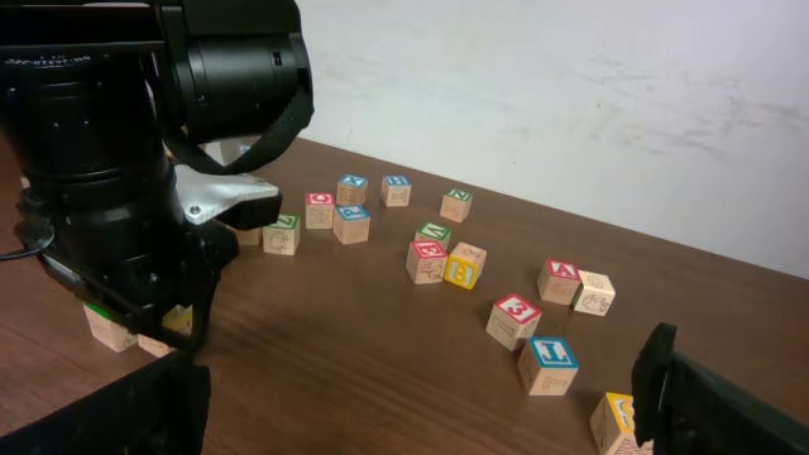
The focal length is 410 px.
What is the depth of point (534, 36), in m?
0.525
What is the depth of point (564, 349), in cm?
30.7
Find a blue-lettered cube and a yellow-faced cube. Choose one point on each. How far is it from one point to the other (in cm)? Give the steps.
Blue-lettered cube: at (352, 220), depth: about 43.5 cm
Yellow-faced cube: at (468, 258), depth: about 40.0 cm
Gap across the image: about 12.3 cm
Depth gap = 43.5 - 40.0 = 3.5 cm
Straight-line distance = sqrt(gap across the image^2 + depth gap^2) = sqrt(12.3^2 + 3.5^2) = 12.8 cm
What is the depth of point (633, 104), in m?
0.517
